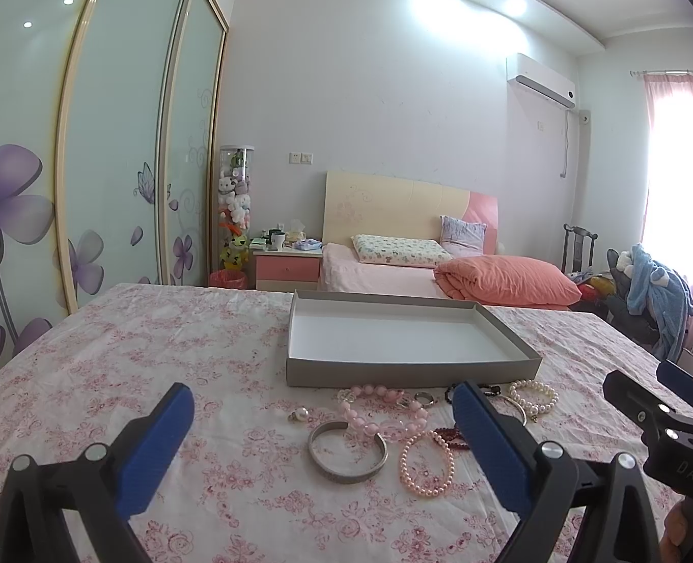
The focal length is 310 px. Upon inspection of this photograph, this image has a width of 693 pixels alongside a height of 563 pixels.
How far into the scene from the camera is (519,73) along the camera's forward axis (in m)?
2.025

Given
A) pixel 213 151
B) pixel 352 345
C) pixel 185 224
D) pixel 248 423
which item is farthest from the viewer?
pixel 213 151

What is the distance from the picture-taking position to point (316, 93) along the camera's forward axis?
206.3 cm

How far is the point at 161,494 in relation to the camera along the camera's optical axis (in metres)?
0.155

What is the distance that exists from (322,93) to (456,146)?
1155mm

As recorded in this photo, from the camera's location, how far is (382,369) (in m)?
0.311

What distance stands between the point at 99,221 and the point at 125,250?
0.232 m

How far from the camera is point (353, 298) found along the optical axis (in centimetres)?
50.5

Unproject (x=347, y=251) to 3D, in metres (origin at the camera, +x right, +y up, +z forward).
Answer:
(0.004, 0.206, 2.164)

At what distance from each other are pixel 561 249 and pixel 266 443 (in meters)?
3.473

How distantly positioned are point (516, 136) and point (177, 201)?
278.6 centimetres

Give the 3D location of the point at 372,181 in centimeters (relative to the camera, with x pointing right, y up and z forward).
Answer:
(20.4, 74.6, 226.4)

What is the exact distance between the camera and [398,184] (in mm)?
2294

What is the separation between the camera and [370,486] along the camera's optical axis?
0.199 m

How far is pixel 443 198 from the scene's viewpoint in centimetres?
236.4

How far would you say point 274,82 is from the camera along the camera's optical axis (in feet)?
6.514

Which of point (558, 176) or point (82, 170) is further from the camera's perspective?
point (558, 176)

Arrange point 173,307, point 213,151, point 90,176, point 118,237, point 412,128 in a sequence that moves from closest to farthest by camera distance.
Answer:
1. point 173,307
2. point 90,176
3. point 118,237
4. point 213,151
5. point 412,128

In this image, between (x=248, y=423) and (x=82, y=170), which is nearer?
(x=248, y=423)

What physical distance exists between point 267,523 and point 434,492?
12.5 centimetres

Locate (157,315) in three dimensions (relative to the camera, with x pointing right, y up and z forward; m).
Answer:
(-0.290, -0.050, 0.416)

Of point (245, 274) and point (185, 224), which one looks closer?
point (185, 224)

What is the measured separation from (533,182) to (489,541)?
3109mm
